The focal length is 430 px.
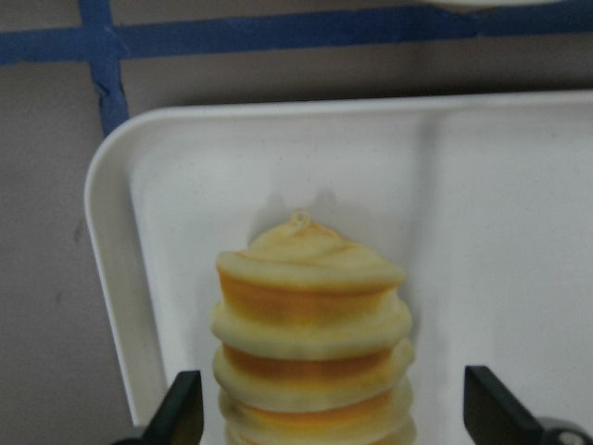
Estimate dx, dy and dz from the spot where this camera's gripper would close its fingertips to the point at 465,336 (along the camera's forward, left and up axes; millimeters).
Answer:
(0, -51, 15)

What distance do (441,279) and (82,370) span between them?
5.98 inches

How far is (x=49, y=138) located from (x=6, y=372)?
0.359ft

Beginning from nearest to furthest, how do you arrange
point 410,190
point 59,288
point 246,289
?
point 246,289 → point 410,190 → point 59,288

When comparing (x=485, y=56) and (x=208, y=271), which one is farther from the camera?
(x=208, y=271)

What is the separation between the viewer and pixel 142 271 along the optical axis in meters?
0.161

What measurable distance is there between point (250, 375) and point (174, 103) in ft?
0.293

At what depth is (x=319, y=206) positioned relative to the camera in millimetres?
148

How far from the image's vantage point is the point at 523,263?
0.489ft

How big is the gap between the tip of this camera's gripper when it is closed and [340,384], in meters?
0.040

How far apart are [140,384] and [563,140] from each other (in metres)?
0.175

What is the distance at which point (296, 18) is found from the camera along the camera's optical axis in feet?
0.426

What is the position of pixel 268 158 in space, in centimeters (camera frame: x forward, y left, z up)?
(14.3, 1.0, 2.1)

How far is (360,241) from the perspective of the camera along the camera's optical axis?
15.1 centimetres

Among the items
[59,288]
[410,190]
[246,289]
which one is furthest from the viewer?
[59,288]

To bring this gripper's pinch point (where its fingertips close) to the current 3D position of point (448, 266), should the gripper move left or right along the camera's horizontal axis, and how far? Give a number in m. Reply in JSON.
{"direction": "right", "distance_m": 0.041}

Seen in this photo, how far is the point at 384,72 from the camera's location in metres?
0.133

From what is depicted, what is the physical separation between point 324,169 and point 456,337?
0.265 feet

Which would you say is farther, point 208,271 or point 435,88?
point 208,271

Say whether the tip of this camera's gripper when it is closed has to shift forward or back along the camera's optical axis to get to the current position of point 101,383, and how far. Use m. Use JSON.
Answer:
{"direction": "forward", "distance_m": 0.024}

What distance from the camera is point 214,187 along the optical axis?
0.486 feet

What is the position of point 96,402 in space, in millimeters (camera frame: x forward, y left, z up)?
(188, 88, -79)

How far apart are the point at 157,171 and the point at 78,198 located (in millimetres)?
34

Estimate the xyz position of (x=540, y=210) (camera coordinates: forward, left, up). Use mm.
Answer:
(143, -80, 4)

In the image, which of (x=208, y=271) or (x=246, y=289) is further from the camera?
(x=208, y=271)

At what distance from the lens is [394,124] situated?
136 millimetres

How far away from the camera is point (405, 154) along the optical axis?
0.140 m
